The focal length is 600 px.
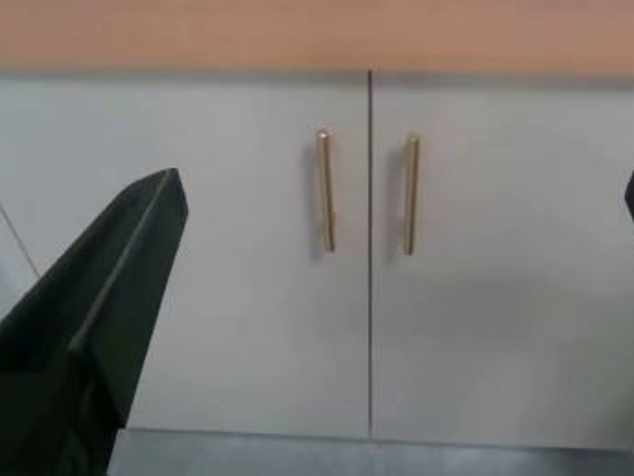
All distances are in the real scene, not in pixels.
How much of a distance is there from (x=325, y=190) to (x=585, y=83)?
229 mm

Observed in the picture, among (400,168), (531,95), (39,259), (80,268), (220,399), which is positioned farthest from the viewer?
(220,399)

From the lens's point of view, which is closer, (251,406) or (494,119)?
(494,119)

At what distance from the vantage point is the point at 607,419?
823 millimetres

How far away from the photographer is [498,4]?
505mm

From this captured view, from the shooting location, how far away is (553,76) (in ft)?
1.48

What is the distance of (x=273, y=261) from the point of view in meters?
0.65

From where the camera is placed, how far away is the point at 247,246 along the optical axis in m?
0.63

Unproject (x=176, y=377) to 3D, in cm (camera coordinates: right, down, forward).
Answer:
(-18.8, 18.6, 83.6)

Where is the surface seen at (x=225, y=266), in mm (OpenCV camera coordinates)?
(-97, 30, 661)

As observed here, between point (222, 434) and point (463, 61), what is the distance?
2.553 feet

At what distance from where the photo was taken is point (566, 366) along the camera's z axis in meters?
0.74

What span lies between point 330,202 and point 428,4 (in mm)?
193

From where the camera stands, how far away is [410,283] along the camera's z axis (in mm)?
651

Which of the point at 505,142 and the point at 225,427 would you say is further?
the point at 225,427

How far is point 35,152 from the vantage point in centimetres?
57.3

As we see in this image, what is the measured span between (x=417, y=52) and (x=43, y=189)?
39.1 centimetres

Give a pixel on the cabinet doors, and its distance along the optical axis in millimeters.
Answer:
(358,242), 613 millimeters
